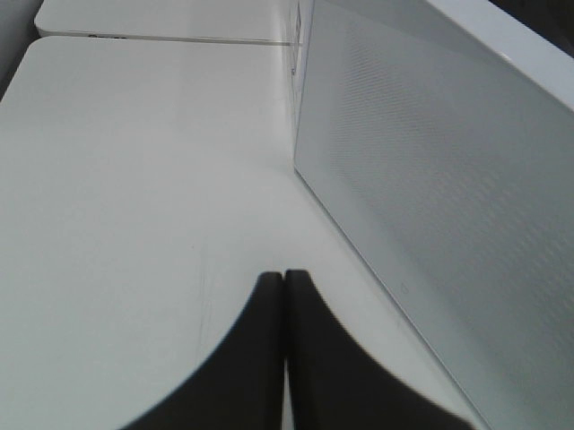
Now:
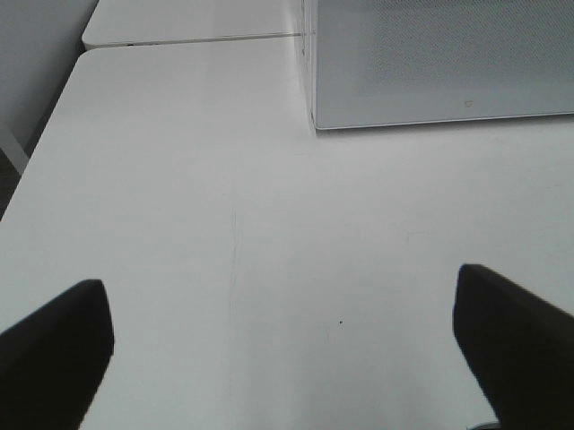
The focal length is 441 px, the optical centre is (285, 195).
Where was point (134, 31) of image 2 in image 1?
[98, 18]
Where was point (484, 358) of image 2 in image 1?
on the gripper
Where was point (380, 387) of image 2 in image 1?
out of view
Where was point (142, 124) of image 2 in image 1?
[100, 144]
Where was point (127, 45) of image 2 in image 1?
[90, 35]
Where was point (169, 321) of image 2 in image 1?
[117, 416]
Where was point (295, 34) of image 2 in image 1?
[283, 43]
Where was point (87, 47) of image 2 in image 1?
[41, 34]
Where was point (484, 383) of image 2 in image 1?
on the gripper
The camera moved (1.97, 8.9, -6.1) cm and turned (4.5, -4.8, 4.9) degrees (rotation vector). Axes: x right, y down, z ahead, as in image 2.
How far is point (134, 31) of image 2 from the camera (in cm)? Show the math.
Match in image 1: (98, 18)
Lens distortion: small
With the camera's turn undone = (98, 18) rotated by (-4.5, 4.8, -4.9) degrees = (132, 76)
Disparity in y = 76 - 31 = 45 px
Pixels from centre = 76 - 195 = -119 px
Depth = (focal length * move down - pixels from centre * move ahead) / disparity = (441 * 8.9 - (-119) * (-6.1)) / 45 = (3924.9 - 725.9) / 45 = 3199 / 45 = 71.1 cm
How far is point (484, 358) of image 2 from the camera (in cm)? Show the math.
Match in image 1: it moves with the camera, so can't triangulate
Depth by eye: about 10.8 cm
